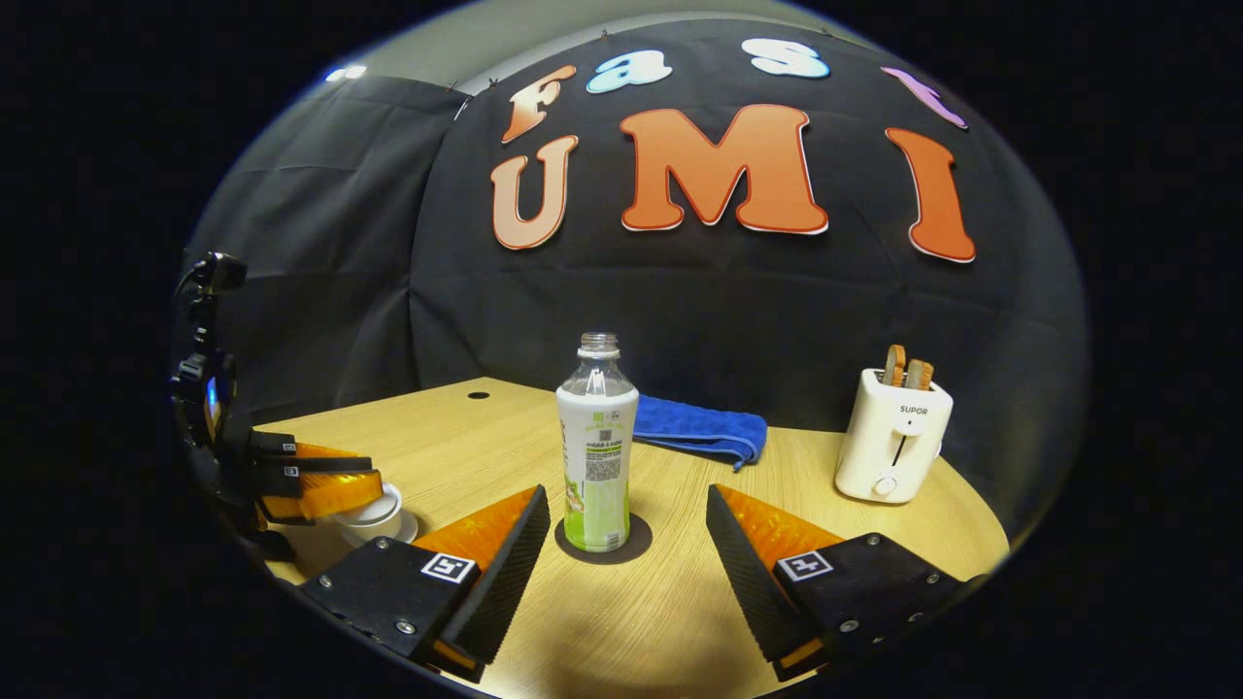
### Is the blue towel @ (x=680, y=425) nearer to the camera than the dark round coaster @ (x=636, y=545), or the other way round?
the dark round coaster

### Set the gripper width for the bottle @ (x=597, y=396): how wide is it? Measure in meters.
0.049 meters

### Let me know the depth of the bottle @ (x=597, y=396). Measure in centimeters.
19.9 centimeters

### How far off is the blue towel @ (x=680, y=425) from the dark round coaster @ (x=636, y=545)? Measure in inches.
10.3 inches

